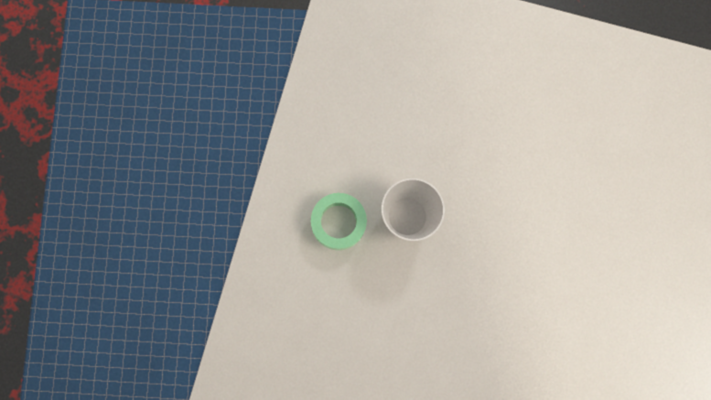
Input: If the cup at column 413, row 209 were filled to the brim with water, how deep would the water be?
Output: ~0.05 m
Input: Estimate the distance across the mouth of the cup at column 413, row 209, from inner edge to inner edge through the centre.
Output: ~0.05 m
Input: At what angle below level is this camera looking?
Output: ~81 degrees
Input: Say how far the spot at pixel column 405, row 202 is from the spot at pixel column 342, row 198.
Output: ~0.06 m
